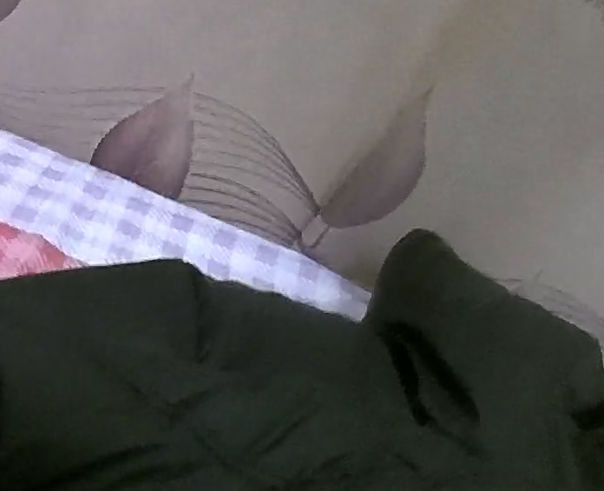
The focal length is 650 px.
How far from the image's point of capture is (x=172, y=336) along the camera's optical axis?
6.76 inches

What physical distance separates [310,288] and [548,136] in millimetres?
163

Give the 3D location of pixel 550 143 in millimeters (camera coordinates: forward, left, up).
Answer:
(347, -142, 61)

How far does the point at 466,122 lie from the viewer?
34.3 cm

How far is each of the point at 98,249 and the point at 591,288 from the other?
0.981 feet

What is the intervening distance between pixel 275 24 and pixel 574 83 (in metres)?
0.168

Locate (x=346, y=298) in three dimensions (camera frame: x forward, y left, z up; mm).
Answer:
(373, -26, -30)

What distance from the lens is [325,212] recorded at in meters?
0.383

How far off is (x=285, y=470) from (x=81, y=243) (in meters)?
0.176

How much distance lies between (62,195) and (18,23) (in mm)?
119

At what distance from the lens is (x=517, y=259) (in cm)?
38.0

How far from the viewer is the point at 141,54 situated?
0.357 meters

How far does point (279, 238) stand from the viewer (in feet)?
1.288

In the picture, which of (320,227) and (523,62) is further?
(320,227)

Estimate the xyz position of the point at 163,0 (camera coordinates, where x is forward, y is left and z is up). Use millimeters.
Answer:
(344, 74, 141)

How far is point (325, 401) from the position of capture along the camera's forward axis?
0.589ft

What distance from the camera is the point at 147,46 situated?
355 mm

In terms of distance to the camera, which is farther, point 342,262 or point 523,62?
point 342,262

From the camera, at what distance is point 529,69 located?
32.7cm

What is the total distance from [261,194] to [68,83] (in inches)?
5.27
